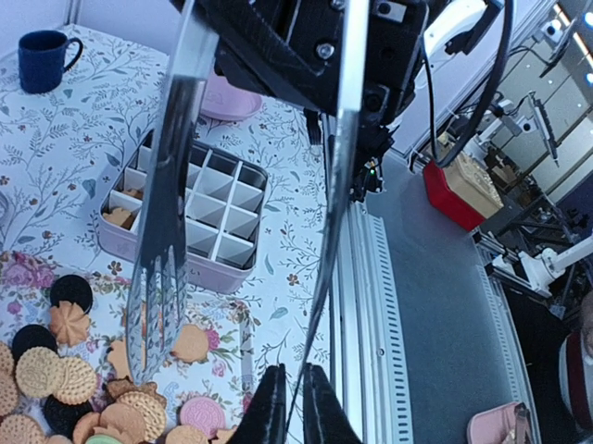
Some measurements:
In the gripper's forward direction, the gap from the tips to the flower-shaped orange cookie at (69, 326) measures 0.100 m.
The distance from the camera to the tray at (225, 191) comes out to 0.401 m.
The left/right gap between the gripper fingers and the flower-shaped orange cookie at (69, 326) measures 0.206 m left.
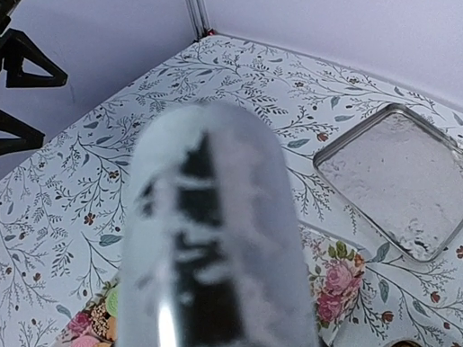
In the gripper's forward direction, the gap from the tips to the metal tin at (328, 152) measures 0.262 m.
The distance from the camera to the tray at (418, 185) comes out to 0.296 m.
The left/right gap between the gripper fingers and the tray at (418, 185) measures 0.237 m right.
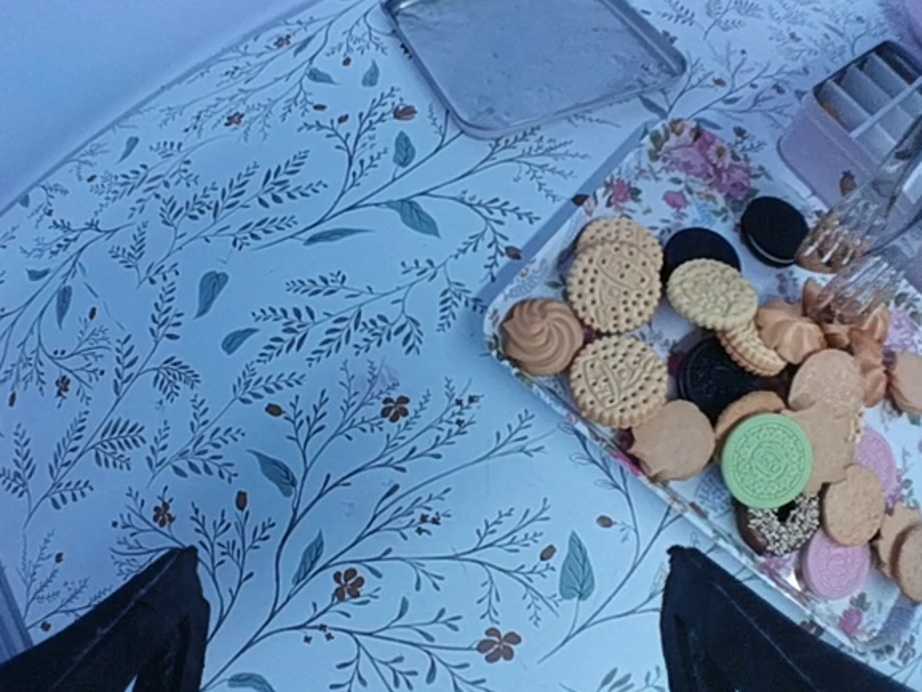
In the gripper's forward direction, the gap from the tips to the metal tin at (520, 47) measures 0.362 m.
The distance from the camera to the green cookie at (767, 453) comes out to 0.208 m.
The left/right gap between the gripper fingers and the floral tray at (683, 178) measures 0.157 m right.
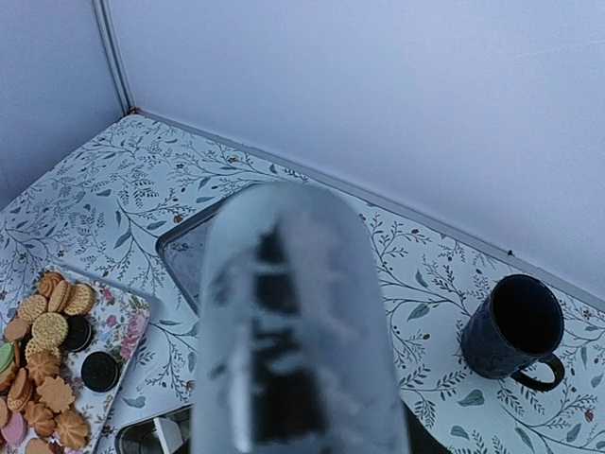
In the gripper's forward direction, the gap from the tips to the floral tray at (118, 316) measures 0.192 m.
The distance from the camera to the dark mug at (513, 331) comes out to 0.297 m.
The left/right gap between the gripper fingers and the floral tray at (118, 316) measures 0.221 m left.
